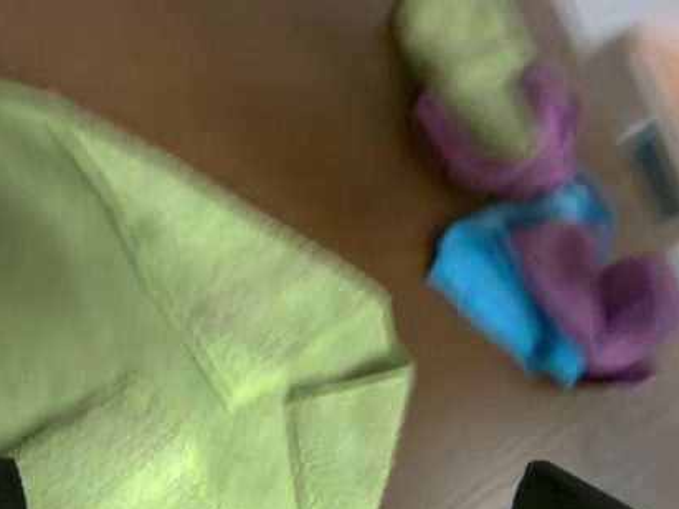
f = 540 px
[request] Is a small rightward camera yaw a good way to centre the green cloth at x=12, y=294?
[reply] No.
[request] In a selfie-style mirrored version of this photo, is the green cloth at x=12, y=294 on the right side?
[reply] Yes.
